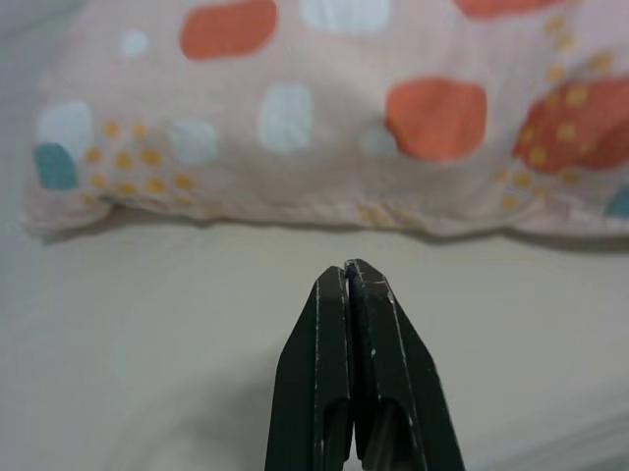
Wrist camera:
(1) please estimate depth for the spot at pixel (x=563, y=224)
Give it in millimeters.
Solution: approx. 259 mm
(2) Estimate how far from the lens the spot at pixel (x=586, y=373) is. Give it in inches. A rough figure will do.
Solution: approx. 10 in
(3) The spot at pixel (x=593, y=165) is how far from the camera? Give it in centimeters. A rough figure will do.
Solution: approx. 22 cm
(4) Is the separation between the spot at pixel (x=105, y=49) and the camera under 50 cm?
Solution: yep
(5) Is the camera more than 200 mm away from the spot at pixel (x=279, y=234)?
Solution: yep
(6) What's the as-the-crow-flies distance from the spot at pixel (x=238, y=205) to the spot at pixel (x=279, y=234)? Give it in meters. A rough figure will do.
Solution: approx. 0.04 m
